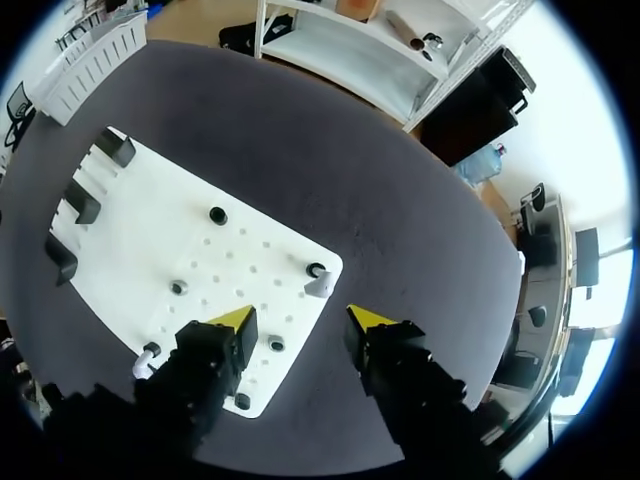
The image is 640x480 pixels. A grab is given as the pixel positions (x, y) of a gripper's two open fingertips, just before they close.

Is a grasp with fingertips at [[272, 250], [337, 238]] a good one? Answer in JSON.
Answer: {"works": false, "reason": "misses"}

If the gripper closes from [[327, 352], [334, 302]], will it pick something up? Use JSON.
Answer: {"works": false, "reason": "misses"}

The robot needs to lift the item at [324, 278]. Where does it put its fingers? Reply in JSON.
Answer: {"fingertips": [[309, 310], [319, 256]]}

